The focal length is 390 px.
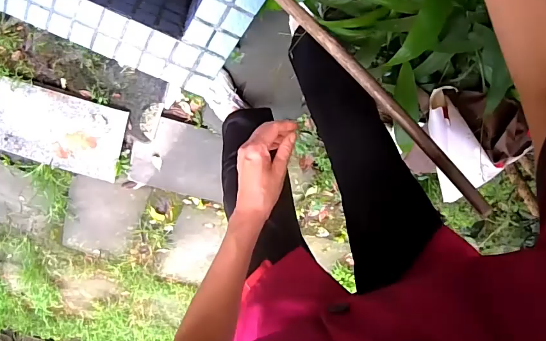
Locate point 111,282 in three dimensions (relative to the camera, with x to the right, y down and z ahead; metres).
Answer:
(-0.841, 0.604, 1.884)

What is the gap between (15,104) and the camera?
3.502ft

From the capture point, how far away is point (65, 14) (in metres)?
0.605

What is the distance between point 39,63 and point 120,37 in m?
0.573

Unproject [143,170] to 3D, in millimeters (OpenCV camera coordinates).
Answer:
(-447, 6, 1313)

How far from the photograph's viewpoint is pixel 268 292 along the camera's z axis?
20.92 inches

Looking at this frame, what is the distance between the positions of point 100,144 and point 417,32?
1.067 meters

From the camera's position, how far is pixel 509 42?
0.285 m

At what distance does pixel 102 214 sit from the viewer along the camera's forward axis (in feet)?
4.944

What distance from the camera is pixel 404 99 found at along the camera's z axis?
0.774 m

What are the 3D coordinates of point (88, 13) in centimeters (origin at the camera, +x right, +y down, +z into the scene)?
(-33.5, -27.2, 60.9)

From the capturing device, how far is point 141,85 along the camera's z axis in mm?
1084

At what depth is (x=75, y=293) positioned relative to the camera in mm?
2049

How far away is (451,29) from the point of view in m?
0.601
